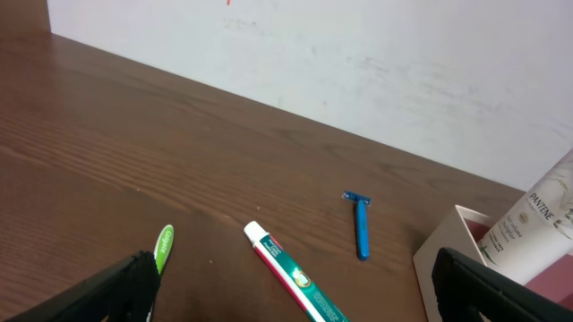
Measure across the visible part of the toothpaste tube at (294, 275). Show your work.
Physical span ≈ 2.1 cm
Edge pixels: (284, 285), (301, 269)
Span in pixels = √((301 - 284)² + (285 - 269)²) = 23 px
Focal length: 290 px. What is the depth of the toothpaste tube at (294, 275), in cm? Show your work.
Distance = focal length × physical span / span in pixels = 290 × 2.1 / 23 = 26.5 cm
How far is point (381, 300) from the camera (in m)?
0.293
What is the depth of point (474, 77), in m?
0.532
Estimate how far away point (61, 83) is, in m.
0.448
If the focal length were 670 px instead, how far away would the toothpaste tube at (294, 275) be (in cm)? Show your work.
Distance = focal length × physical span / span in pixels = 670 × 2.1 / 23 = 61.2 cm
